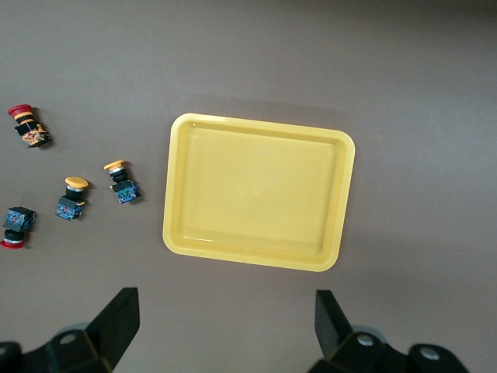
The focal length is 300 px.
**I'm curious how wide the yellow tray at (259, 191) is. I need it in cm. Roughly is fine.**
That'd be about 33 centimetres.

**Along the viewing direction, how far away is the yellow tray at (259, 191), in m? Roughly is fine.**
About 0.58 metres from the camera.

